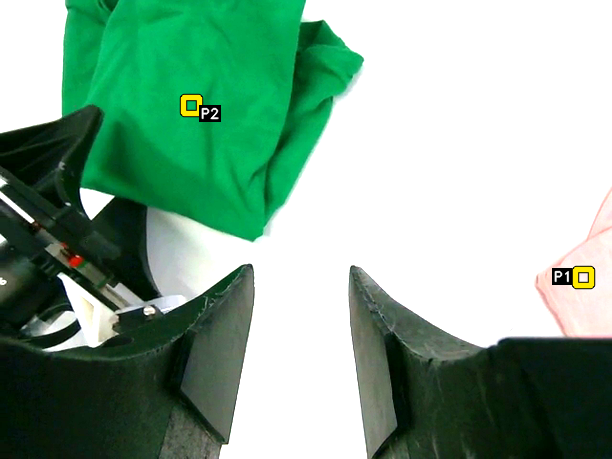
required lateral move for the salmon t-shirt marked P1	Right
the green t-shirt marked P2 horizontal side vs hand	Left
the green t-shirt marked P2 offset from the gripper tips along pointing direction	191 millimetres
